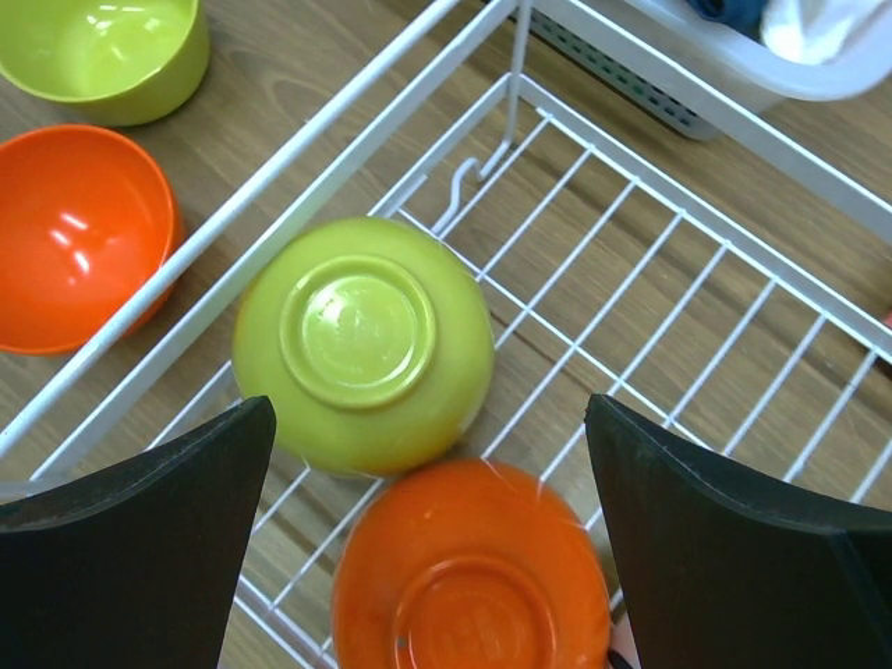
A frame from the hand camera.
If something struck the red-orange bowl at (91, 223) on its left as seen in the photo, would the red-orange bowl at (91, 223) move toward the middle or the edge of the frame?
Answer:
The middle
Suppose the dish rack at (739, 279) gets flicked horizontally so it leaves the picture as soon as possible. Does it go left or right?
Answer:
Right
